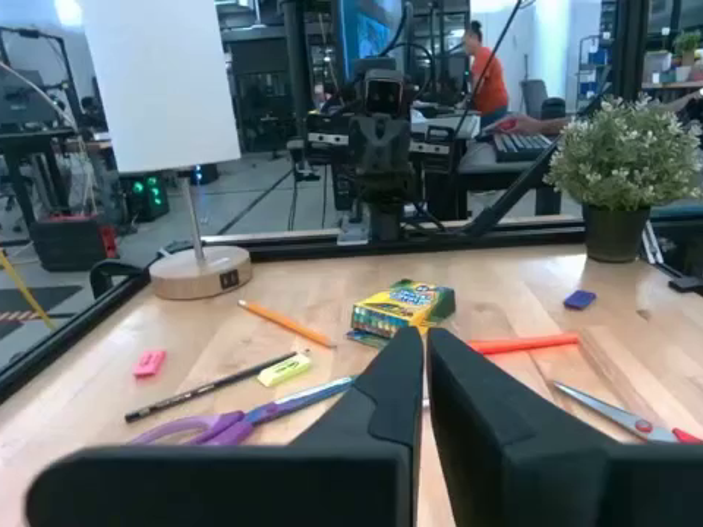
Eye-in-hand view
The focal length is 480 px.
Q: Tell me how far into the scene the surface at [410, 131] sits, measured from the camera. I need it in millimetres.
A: 570 millimetres, roughly.
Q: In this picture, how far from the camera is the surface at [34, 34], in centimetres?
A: I'd say 425 centimetres.
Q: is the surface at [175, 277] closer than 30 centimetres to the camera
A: Nope
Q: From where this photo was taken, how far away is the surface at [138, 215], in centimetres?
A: The depth is 477 centimetres.
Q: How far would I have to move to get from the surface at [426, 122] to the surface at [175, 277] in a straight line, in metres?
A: Close to 0.39 metres.
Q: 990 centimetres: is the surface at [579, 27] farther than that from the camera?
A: Nope
